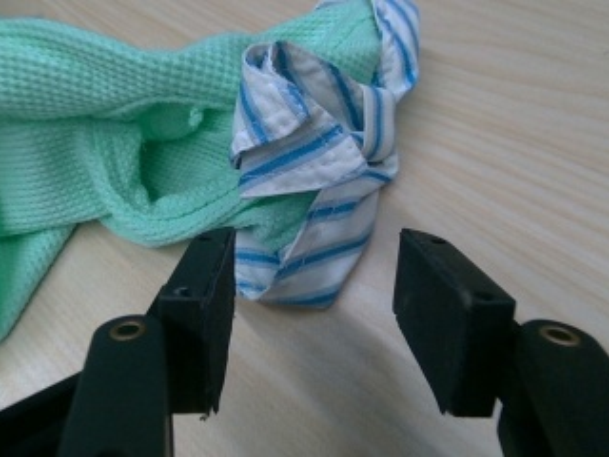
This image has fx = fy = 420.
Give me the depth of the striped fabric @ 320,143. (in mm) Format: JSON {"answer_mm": 118}
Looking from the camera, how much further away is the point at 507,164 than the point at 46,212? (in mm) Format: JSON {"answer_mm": 22}
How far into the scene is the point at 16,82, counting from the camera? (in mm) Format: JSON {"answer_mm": 114}
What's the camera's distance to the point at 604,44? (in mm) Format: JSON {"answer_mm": 196}
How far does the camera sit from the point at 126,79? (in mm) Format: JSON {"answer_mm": 119}
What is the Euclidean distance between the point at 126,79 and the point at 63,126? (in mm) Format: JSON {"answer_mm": 34}
